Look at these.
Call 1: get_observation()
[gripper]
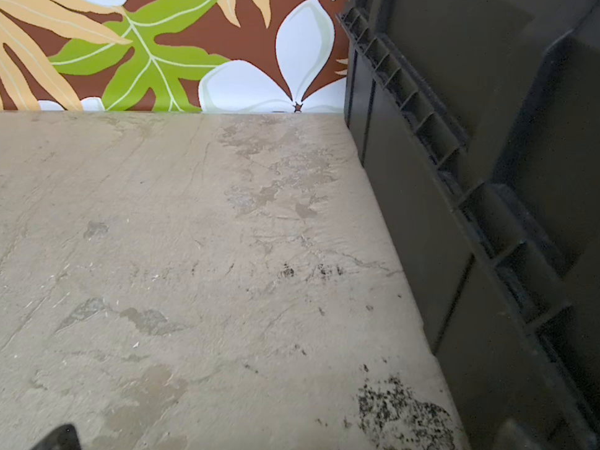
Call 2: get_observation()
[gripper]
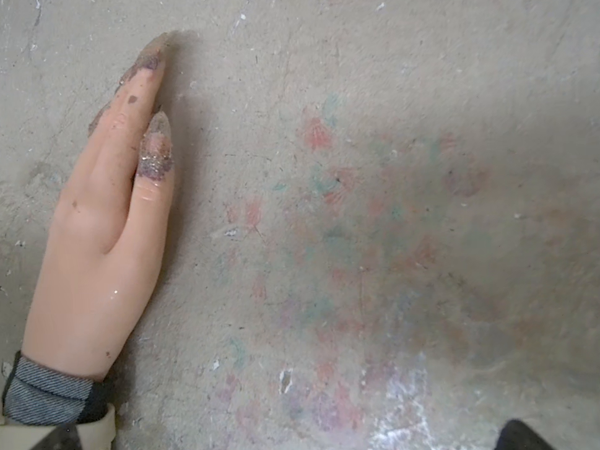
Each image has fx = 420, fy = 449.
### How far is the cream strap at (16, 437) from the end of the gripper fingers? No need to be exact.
roughly 0.17 meters

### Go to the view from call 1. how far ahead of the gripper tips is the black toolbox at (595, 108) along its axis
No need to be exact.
Approx. 0.06 meters.

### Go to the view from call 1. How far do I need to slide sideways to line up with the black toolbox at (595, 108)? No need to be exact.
About 0.09 meters right.

